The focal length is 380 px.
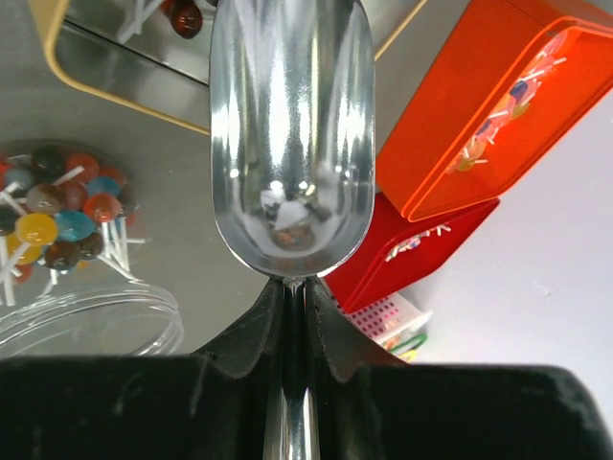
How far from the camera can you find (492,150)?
434mm

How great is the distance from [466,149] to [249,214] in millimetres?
343

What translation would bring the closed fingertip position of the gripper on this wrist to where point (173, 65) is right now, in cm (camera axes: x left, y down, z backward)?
(5.9, -10.0, -2.8)

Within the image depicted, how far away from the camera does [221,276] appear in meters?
0.374

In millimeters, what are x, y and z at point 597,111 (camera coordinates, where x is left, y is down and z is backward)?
(-332, -139, -423)

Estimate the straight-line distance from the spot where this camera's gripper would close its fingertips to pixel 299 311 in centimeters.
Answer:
3.7

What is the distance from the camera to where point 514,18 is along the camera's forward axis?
228mm

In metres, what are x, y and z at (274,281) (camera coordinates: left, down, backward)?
(0.011, 0.017, -0.132)

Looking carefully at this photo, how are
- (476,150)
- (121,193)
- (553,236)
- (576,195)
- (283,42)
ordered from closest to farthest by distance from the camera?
(283,42), (121,193), (476,150), (576,195), (553,236)

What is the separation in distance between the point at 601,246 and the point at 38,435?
0.565m

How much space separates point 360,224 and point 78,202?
0.432ft

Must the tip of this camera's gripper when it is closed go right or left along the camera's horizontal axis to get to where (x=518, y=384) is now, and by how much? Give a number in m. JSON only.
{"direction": "right", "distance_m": 0.023}

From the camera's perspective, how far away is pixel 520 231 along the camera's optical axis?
0.524 meters

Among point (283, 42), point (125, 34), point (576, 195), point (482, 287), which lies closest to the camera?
point (283, 42)

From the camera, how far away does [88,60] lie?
157mm

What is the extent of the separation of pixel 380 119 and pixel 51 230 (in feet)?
0.779

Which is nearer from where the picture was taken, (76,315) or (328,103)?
(328,103)

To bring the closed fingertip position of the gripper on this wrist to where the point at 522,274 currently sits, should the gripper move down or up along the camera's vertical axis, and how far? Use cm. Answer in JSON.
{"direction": "down", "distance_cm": 3.9}

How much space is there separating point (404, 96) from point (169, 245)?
0.217 meters

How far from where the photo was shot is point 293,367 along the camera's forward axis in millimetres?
105

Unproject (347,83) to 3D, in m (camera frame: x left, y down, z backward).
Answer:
(-0.013, -0.048, -0.119)

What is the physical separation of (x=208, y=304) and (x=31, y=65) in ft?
0.975

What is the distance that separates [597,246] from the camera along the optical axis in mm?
453

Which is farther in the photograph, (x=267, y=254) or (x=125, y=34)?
(x=125, y=34)

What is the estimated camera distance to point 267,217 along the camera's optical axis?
0.412 feet

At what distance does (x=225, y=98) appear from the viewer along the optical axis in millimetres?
122

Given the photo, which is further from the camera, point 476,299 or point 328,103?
point 476,299
